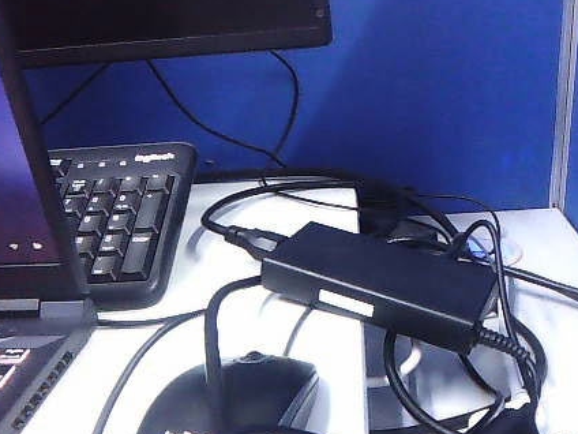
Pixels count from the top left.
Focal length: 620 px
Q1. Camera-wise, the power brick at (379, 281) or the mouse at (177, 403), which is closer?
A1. the mouse

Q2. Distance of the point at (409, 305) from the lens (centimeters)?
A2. 33.1 cm

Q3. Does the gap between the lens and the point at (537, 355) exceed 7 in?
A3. yep

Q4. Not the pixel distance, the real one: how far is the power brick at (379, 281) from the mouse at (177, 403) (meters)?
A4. 0.143 m

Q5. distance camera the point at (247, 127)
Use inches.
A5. 23.8 in

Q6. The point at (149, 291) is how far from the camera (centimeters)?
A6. 38.0 cm

